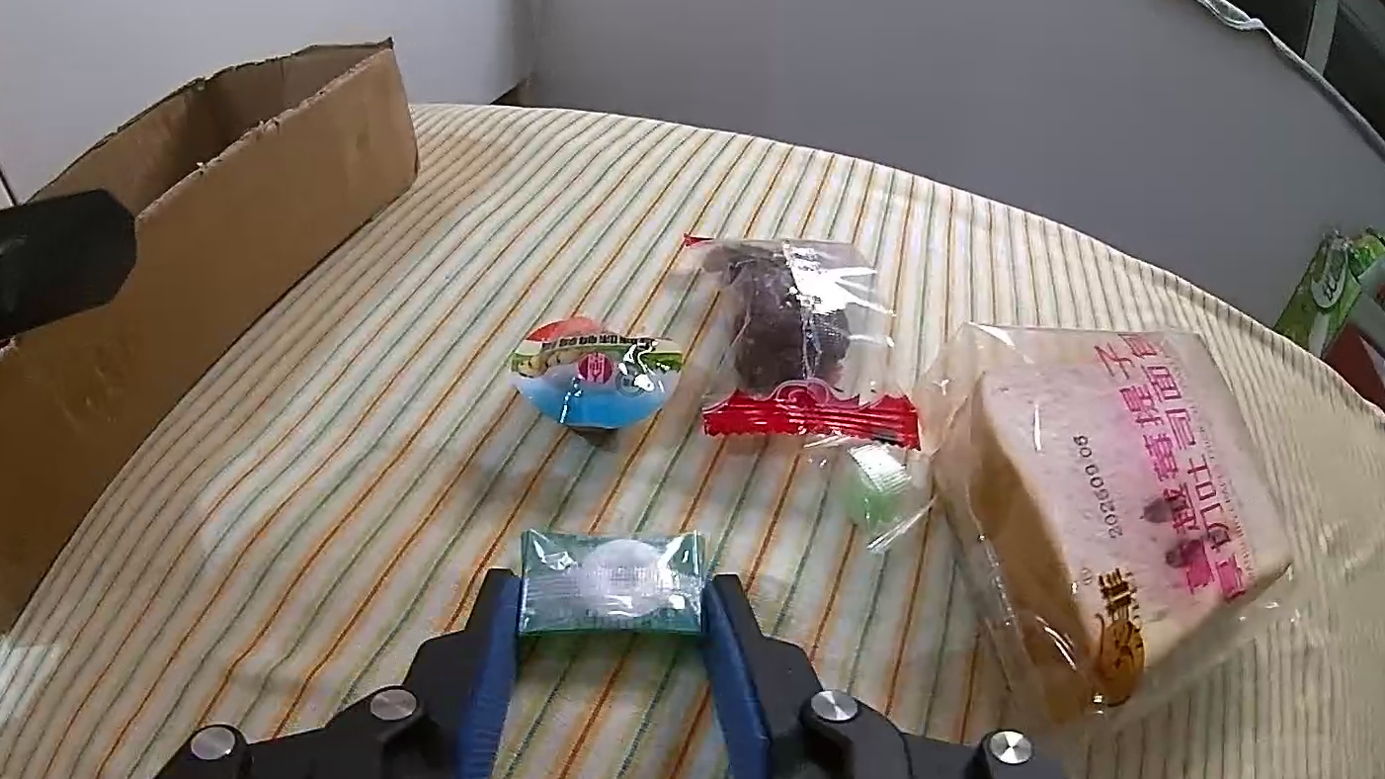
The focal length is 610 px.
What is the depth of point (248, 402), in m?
0.162
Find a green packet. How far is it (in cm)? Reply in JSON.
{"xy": [582, 584], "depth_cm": 11.2}
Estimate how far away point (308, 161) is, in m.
0.172
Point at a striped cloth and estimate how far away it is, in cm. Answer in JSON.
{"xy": [313, 517], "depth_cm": 13.5}
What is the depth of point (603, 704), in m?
0.108
